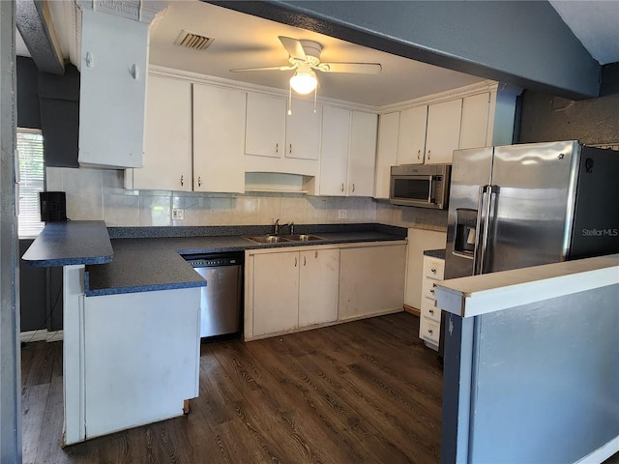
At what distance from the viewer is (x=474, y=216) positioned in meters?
2.72

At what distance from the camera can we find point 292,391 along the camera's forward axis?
2594 mm

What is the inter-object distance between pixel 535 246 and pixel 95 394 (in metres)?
2.65

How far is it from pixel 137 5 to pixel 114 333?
1.67 metres

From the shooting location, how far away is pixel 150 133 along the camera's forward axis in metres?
3.05

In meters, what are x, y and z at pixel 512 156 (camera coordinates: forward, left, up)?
(2.43, -1.30, 0.49)

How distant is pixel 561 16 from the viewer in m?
2.25

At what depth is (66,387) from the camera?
1.96 m

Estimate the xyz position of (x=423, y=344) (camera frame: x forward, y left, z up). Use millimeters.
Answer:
(3422, -1029, -1021)

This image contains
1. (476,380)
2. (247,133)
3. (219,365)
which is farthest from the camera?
(247,133)

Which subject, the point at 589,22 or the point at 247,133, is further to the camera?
the point at 247,133

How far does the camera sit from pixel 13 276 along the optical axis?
1008 mm

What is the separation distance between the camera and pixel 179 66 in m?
2.96

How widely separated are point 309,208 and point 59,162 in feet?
7.73

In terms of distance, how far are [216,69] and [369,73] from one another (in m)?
1.22

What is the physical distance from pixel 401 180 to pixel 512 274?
222 centimetres

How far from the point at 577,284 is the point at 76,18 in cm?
286

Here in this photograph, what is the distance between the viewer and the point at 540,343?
1604mm

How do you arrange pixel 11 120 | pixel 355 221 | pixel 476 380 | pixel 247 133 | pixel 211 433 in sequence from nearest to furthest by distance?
pixel 11 120, pixel 476 380, pixel 211 433, pixel 247 133, pixel 355 221

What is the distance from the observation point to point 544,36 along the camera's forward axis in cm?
220

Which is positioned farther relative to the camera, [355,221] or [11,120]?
[355,221]

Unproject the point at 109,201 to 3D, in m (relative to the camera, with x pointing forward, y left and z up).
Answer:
(3.24, 1.71, 0.26)

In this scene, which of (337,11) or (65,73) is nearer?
(337,11)
